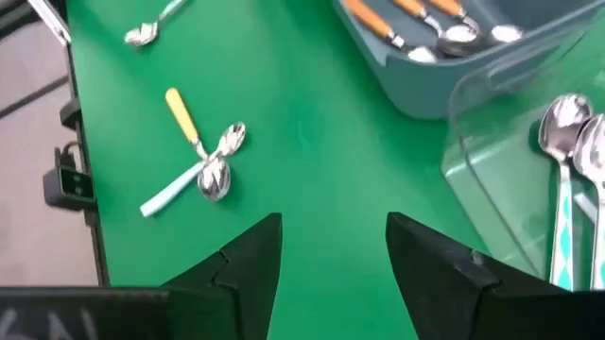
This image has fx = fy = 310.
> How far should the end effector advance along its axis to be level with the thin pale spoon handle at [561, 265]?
The thin pale spoon handle at [561, 265]: 10.6 cm.
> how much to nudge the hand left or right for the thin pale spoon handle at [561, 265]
Probably 19.7 cm to the right.
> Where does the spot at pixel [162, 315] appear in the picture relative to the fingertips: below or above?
In the picture, the spot at pixel [162, 315] is below the fingertips.
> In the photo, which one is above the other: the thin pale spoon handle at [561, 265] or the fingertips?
The fingertips appear above the thin pale spoon handle at [561, 265] in the photo.
